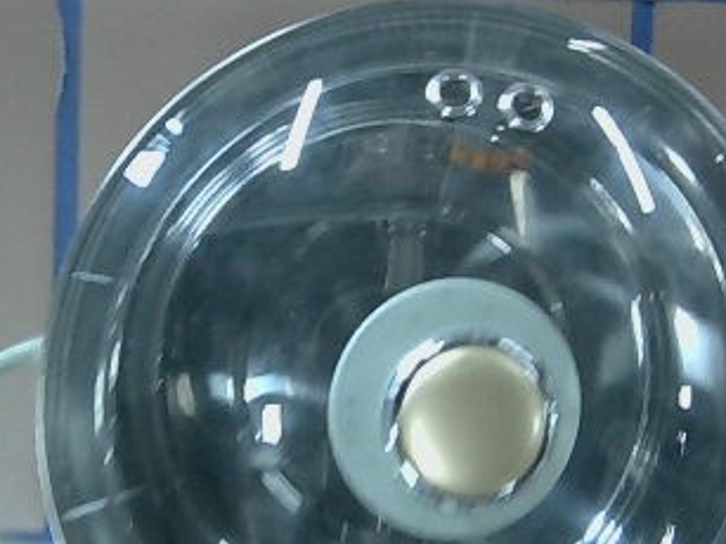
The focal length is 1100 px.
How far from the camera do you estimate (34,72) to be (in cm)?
44.2

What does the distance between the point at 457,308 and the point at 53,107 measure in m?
0.243

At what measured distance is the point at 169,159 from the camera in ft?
1.044

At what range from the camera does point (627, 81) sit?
317 mm

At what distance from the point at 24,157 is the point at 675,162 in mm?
255

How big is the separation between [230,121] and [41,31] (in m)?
0.164

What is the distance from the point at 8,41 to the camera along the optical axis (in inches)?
17.40

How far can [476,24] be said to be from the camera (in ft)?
1.030

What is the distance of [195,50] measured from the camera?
1.484 feet

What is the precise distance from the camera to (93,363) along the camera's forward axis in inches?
12.63

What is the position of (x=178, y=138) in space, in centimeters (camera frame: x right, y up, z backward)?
(-5.3, 3.9, -31.8)

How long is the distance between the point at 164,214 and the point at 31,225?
0.458 feet

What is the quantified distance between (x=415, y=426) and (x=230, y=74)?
123mm

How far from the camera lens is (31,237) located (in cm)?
43.7

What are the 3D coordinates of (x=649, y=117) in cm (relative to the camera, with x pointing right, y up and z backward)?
(8.2, 4.4, -31.9)

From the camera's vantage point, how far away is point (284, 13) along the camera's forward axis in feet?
1.507

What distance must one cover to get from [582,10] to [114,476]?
28.0 centimetres

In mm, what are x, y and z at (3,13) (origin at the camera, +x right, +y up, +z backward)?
(-144, 104, -442)
